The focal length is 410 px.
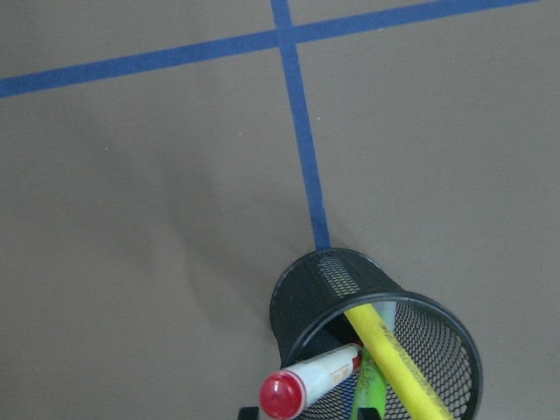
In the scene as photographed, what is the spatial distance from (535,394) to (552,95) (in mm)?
209

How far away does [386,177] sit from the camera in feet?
0.85

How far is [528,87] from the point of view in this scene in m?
0.26

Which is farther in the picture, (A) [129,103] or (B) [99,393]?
(B) [99,393]

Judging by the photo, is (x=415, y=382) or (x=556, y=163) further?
(x=556, y=163)

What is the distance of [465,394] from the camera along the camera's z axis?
185 millimetres

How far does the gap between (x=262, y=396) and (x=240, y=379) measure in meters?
0.14

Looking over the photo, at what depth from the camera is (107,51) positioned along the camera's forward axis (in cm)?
23.4

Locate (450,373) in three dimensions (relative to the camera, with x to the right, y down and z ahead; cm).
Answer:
(8.1, 7.7, 19.3)

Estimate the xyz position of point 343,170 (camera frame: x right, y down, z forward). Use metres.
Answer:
(0.040, -0.026, 0.256)

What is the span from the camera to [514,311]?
11.02 inches

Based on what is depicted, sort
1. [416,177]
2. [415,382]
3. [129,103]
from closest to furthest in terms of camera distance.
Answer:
[415,382], [129,103], [416,177]

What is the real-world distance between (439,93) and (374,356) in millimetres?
165

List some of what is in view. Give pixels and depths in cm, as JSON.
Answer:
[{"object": "red cap", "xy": [284, 394], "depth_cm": 14.0}]

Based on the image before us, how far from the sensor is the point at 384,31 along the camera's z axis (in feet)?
0.81

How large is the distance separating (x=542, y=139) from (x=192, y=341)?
26.3cm

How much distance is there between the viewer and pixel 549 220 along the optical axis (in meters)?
0.27

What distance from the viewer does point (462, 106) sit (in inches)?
10.10
